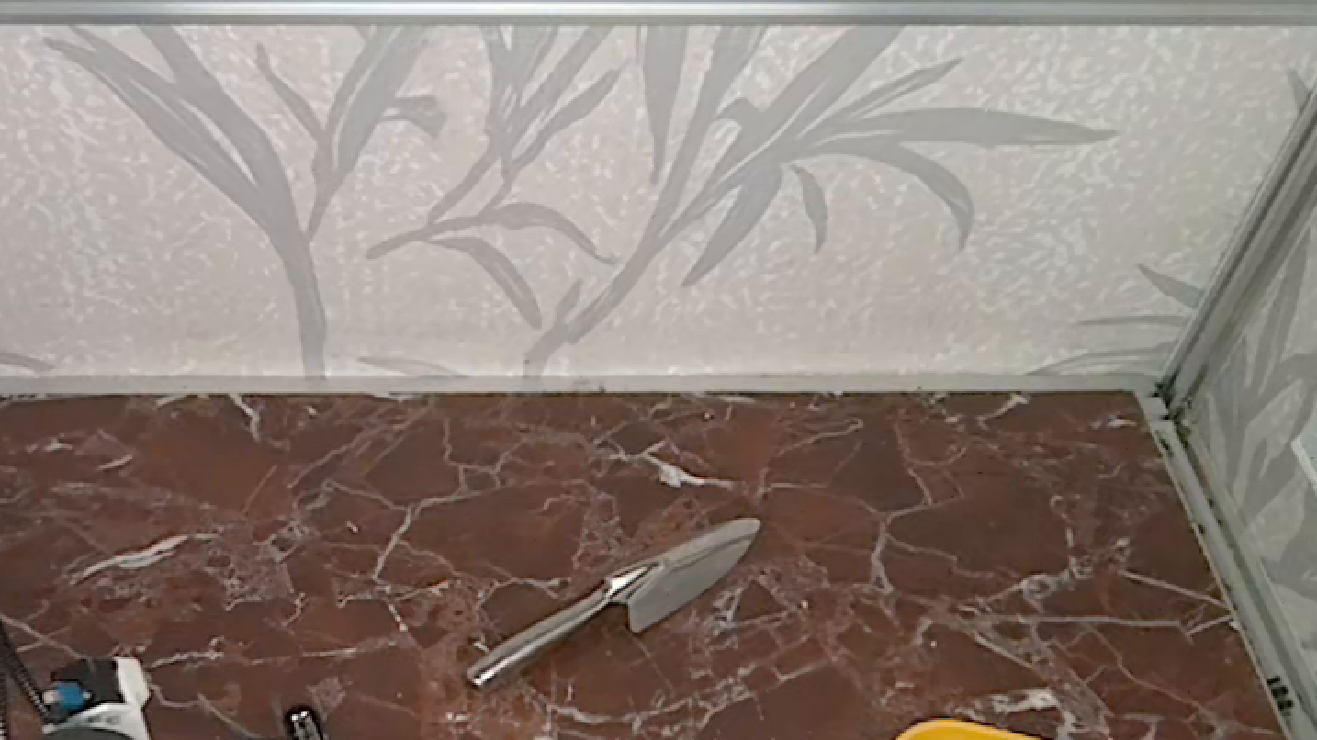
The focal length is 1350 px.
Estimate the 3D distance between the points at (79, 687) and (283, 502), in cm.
40.7
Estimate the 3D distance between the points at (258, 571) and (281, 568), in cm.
2.0
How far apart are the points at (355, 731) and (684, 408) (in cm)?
43.7
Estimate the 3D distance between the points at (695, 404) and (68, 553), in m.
0.564
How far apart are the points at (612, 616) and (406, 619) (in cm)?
16.4
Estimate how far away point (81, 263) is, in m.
1.176
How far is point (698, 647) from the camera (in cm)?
106.2
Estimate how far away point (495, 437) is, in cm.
120.5
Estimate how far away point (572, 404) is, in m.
1.230
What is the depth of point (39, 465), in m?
1.185
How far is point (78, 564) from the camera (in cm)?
111.5
